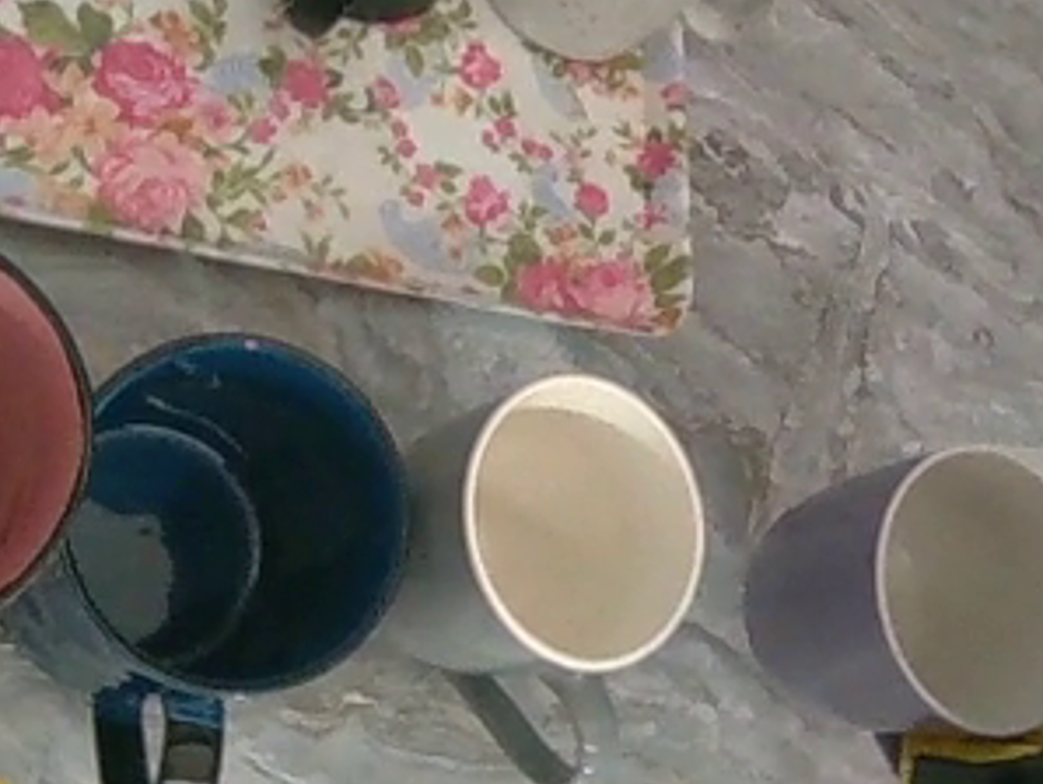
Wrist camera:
Is the white mug at pixel <575, 523> too wide for the robot's fingers, which open to 210 mm? Reply YES or NO. -> NO
Going from the white mug at pixel <575, 523> to the lilac mug at pixel <925, 593>, what are the camera-frame left/right, up/down and forward/back distances? I need it in millimeters. No need to be exact. -> right 111, down 27, forward 34
